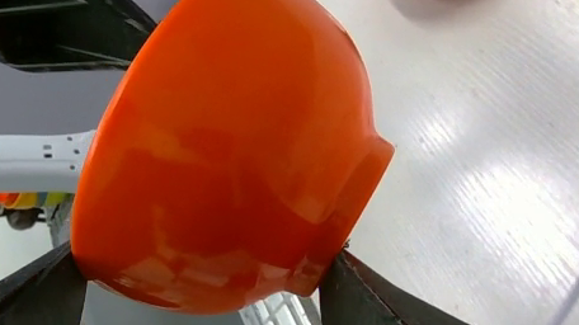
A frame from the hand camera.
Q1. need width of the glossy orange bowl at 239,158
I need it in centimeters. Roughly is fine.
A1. 7 cm

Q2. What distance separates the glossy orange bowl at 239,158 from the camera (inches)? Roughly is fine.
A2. 4 in

